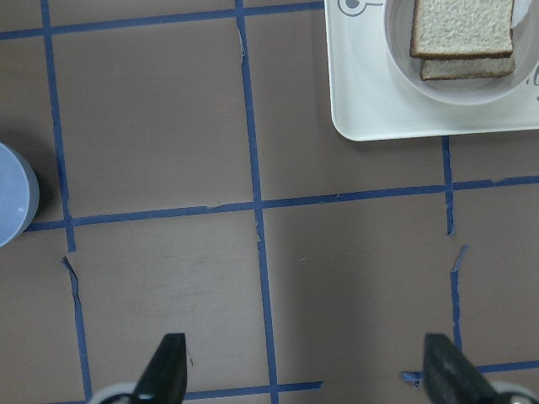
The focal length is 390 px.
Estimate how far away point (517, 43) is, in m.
0.467
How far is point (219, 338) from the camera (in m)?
0.500
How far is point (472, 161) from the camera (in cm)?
48.6
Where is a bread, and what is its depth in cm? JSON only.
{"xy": [461, 28], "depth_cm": 44.0}
